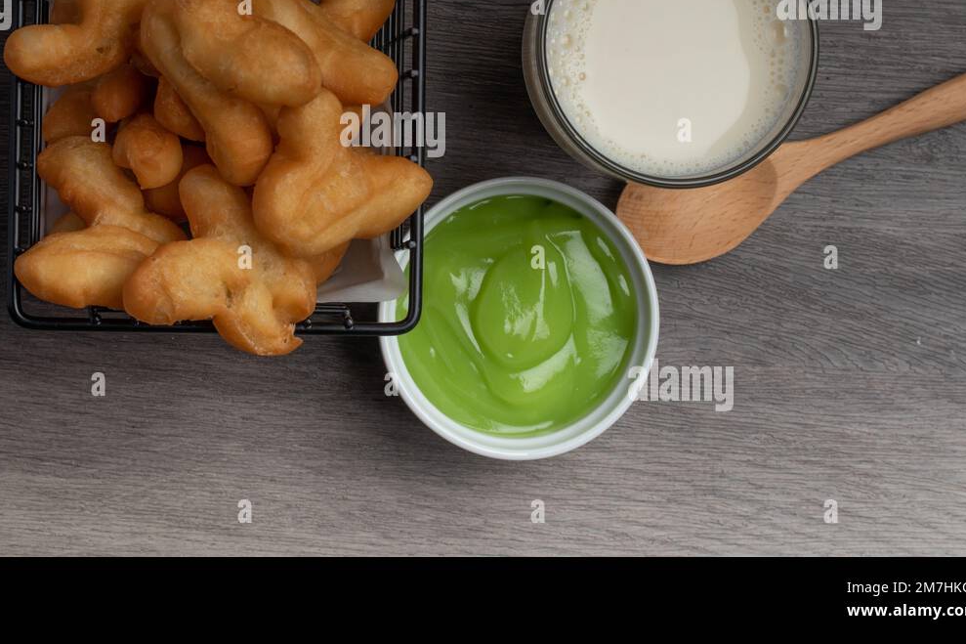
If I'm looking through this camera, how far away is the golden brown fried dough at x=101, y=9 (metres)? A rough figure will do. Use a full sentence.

The golden brown fried dough at x=101, y=9 has a depth from the camera of 0.45 m.

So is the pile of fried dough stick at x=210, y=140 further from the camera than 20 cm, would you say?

yes

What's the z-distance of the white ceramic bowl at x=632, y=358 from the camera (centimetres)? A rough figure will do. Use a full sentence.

From the lens, the white ceramic bowl at x=632, y=358 is about 53 cm away.

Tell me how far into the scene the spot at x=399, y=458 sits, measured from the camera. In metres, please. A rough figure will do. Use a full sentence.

The z-distance from the camera to the spot at x=399, y=458 is 0.54 m.

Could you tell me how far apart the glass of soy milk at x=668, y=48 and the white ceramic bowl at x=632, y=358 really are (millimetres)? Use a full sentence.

The real-world distance between the glass of soy milk at x=668, y=48 and the white ceramic bowl at x=632, y=358 is approximately 105 mm.

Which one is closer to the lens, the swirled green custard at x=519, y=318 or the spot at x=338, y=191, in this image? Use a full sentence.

Weighing the swirled green custard at x=519, y=318 against the spot at x=338, y=191 for camera distance, the nearer is the spot at x=338, y=191.

